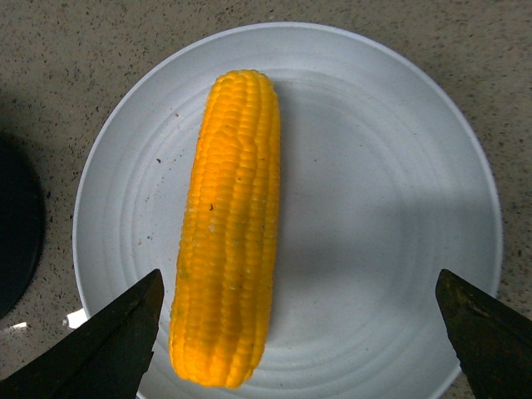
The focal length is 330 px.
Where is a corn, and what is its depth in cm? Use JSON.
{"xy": [226, 258], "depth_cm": 14.9}
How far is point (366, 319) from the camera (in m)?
0.18
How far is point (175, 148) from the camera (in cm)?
20.7
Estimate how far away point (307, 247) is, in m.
0.19
